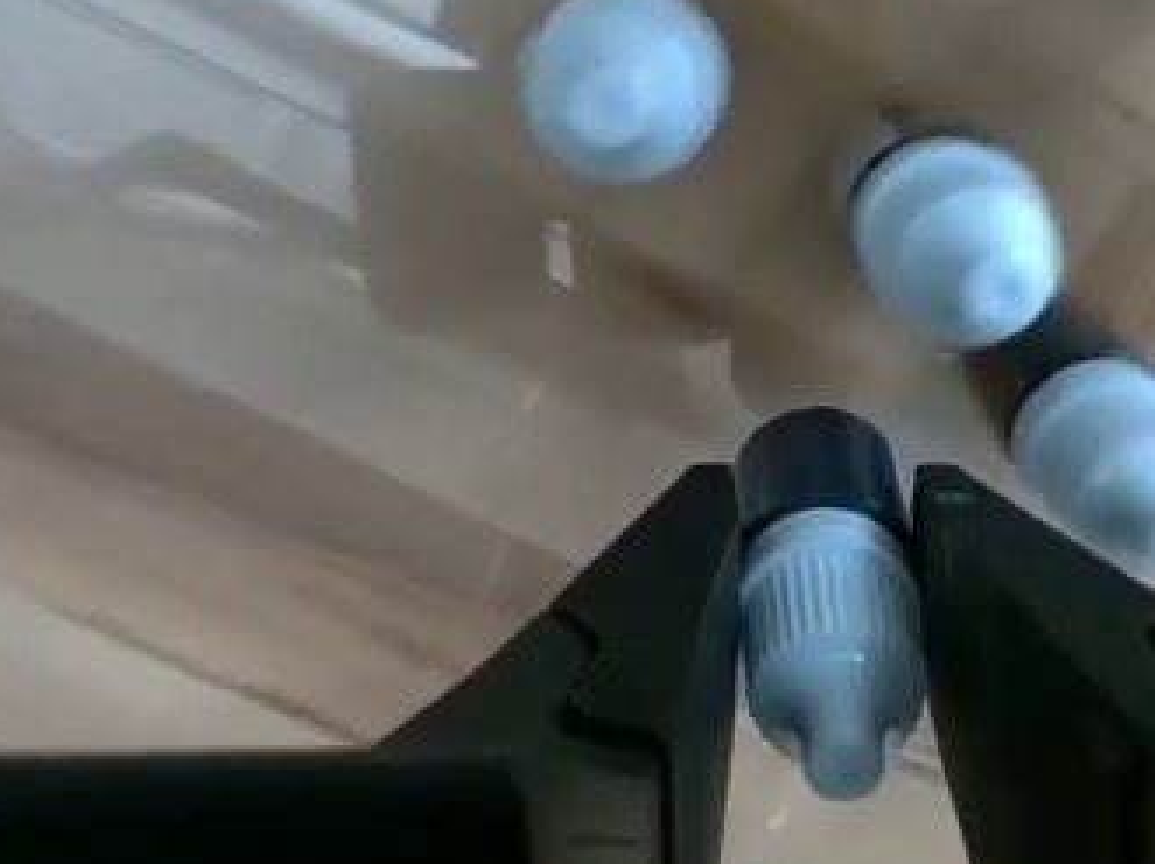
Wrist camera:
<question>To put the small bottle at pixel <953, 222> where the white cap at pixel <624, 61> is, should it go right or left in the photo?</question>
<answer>Left</answer>
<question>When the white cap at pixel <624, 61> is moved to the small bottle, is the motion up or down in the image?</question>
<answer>Down</answer>
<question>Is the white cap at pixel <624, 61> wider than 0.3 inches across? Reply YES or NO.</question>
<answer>YES</answer>
